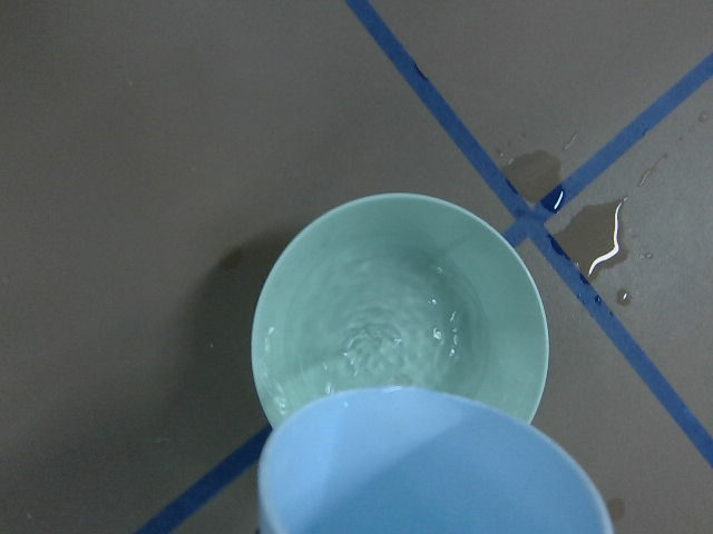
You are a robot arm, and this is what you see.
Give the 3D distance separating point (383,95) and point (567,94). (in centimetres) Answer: 10.0 cm
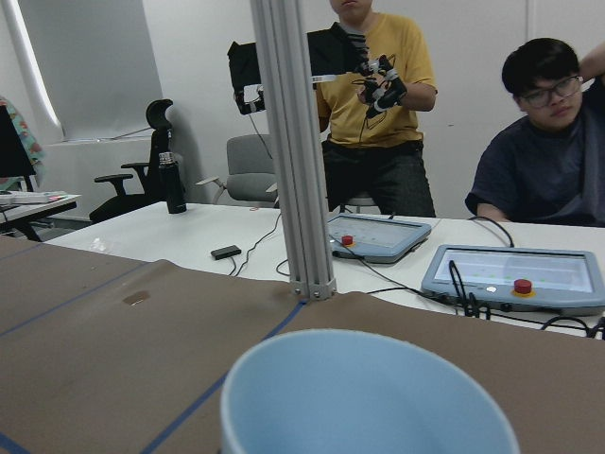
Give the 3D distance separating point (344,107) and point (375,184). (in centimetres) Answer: 34.6 cm
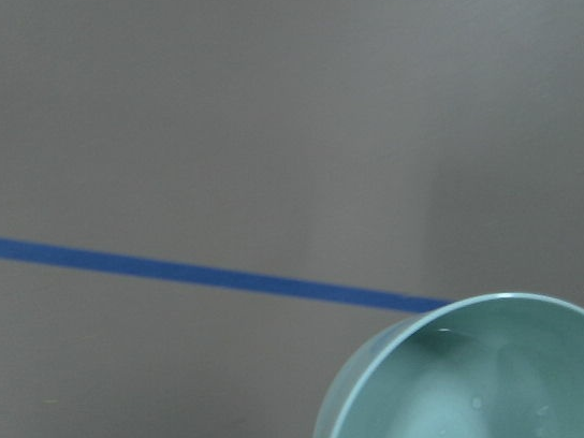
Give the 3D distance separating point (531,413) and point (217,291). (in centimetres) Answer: 18.5 cm
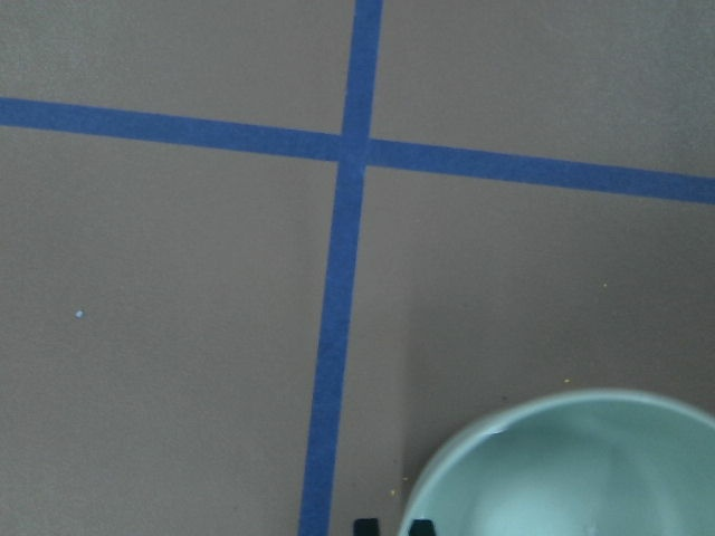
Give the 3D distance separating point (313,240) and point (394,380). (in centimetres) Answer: 5.8 cm
